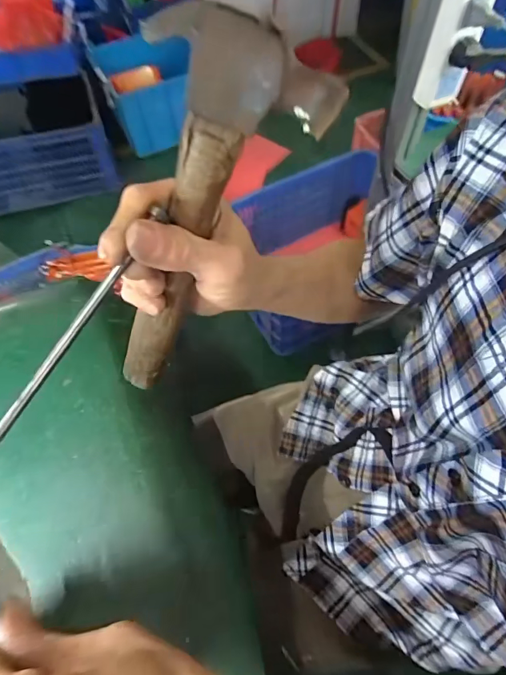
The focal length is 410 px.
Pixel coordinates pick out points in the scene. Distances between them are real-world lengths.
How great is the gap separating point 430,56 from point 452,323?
1.302 feet

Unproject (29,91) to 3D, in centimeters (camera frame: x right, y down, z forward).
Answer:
(-89.8, -99.4, 164.5)

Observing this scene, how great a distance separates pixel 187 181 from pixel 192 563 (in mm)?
356

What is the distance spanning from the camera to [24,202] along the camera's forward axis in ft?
5.426

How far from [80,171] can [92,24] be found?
1.116 meters

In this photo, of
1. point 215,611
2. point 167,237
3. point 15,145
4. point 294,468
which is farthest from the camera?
point 15,145

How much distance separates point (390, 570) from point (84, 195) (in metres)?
1.773

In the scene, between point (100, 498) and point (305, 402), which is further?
point (305, 402)

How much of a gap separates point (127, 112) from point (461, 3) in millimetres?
1539

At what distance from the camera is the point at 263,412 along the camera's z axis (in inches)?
24.22

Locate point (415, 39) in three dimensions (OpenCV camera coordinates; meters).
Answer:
(0.226, -0.414, 0.546)

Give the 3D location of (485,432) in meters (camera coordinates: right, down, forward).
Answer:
(0.142, 0.058, 0.251)

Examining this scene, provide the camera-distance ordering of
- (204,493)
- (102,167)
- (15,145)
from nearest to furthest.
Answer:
1. (204,493)
2. (15,145)
3. (102,167)

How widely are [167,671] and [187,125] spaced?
233 mm

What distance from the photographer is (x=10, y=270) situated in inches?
46.77

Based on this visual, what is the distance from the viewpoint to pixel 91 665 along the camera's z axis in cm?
18.1

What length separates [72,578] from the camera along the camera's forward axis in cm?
39.1

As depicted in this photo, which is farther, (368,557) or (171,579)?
(368,557)

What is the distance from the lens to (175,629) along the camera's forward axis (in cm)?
36.9

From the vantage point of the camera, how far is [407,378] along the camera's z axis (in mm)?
356

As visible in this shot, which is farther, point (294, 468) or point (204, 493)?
point (294, 468)

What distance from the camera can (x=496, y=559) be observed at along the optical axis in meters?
0.285

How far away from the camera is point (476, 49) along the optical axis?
1.488 feet
